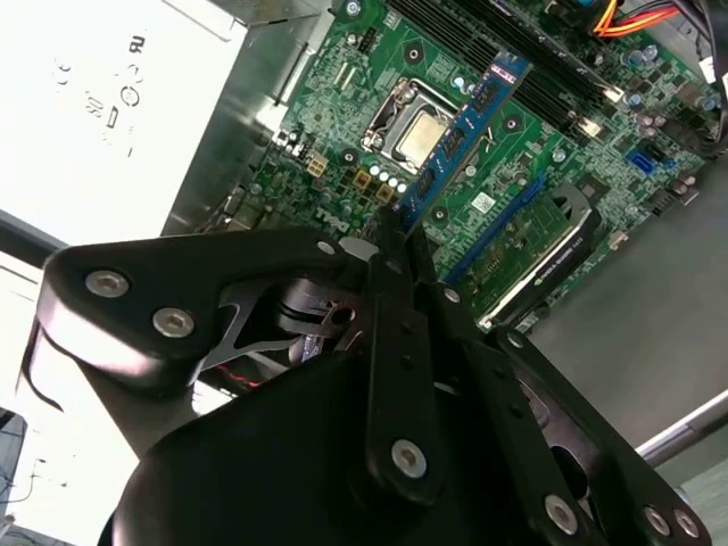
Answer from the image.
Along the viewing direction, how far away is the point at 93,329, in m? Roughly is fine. 0.07 m
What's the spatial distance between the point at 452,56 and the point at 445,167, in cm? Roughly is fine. 15 cm
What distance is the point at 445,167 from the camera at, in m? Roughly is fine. 0.15 m
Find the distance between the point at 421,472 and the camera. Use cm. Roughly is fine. 6 cm
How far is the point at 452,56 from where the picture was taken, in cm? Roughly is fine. 27 cm
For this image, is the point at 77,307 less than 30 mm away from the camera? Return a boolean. false
